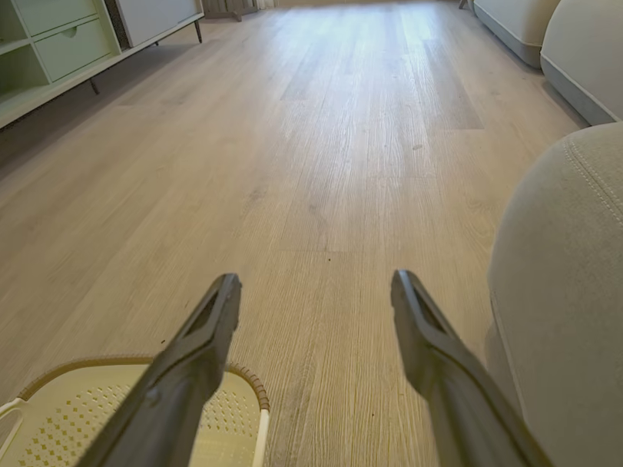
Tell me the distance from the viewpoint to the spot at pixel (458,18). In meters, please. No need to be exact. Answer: 2.49 meters.
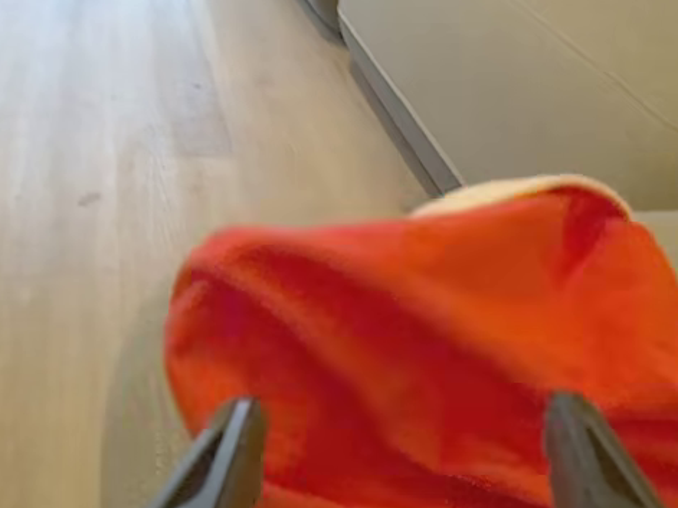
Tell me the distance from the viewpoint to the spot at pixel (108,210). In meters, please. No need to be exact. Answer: 1.04 meters.
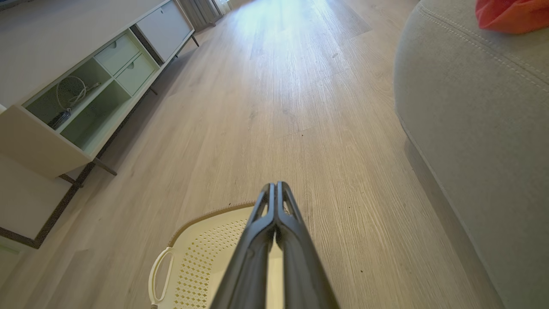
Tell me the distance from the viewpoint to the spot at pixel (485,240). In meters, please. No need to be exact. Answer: 0.27 meters.
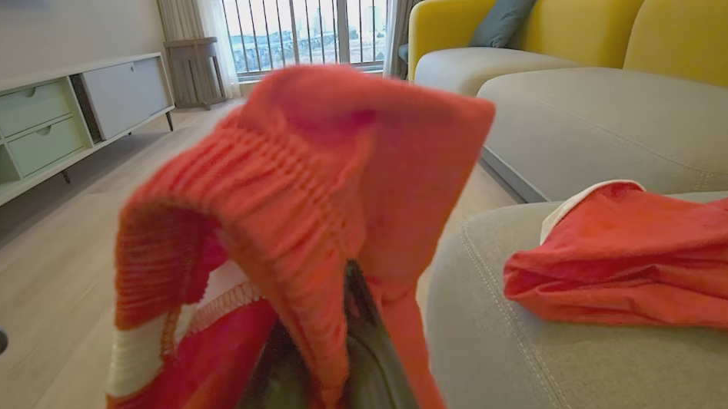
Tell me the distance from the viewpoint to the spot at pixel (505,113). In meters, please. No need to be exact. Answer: 1.36 meters.
